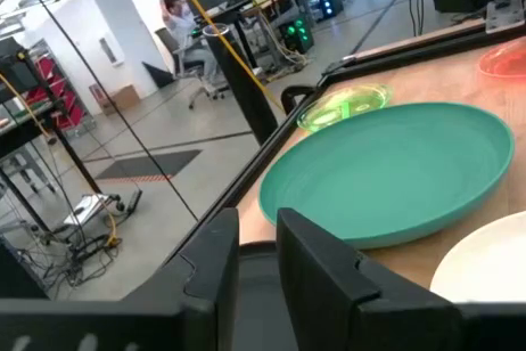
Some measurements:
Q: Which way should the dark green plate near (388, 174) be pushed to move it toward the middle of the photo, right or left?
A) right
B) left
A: B)
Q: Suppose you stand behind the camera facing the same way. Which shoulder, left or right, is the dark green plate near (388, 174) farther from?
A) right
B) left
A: B)
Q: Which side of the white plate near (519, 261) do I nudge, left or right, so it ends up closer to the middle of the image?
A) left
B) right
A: B)
